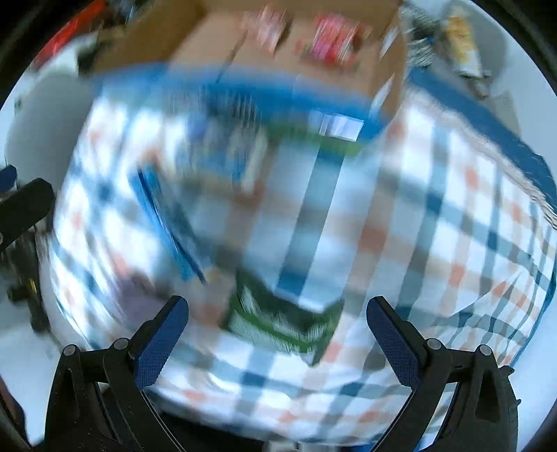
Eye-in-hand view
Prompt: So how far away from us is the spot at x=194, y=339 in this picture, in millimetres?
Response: 217 mm from the camera.

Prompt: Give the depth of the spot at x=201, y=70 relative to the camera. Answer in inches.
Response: Roughly 8.4 in from the viewpoint.

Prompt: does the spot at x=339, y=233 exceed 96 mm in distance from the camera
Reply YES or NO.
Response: YES.

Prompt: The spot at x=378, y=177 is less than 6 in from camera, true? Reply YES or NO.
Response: NO.

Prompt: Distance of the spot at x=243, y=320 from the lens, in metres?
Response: 0.216 m or so.

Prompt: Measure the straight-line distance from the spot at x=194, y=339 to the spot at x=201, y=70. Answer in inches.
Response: About 13.5 in.

